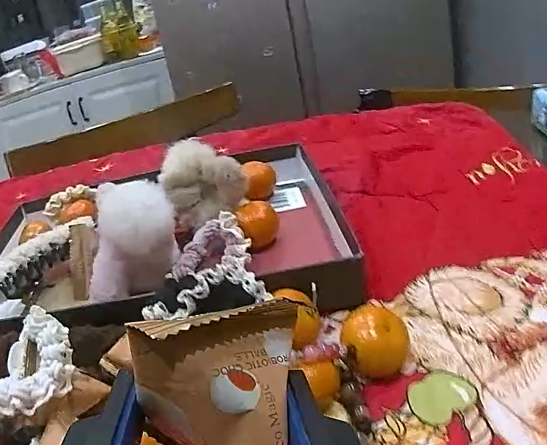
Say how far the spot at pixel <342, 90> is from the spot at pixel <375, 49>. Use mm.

170 millimeters

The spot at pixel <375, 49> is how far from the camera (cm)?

128.4 centimeters

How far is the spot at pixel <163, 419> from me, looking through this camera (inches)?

3.7 inches

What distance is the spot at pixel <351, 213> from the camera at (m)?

0.389 meters

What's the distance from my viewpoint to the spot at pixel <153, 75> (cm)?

168.6 centimeters

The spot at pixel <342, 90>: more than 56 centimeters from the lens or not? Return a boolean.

true

